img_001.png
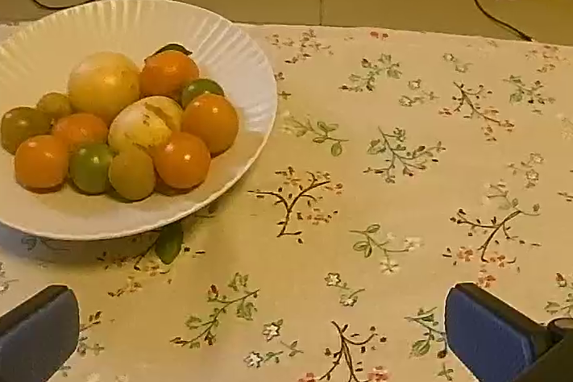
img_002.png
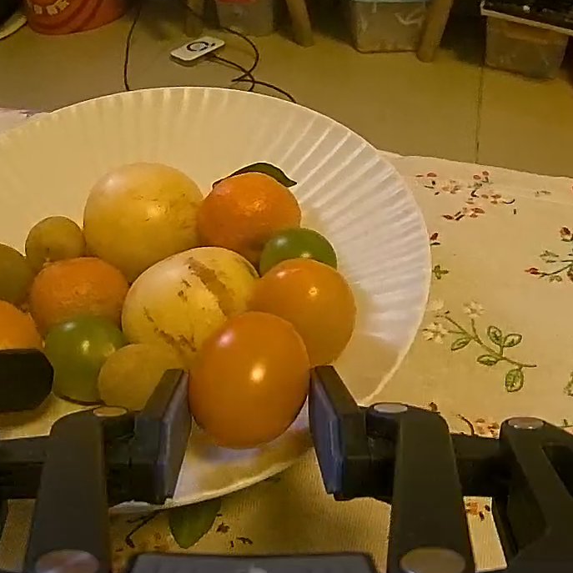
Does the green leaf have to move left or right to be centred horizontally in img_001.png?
right
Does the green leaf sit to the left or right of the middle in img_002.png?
left
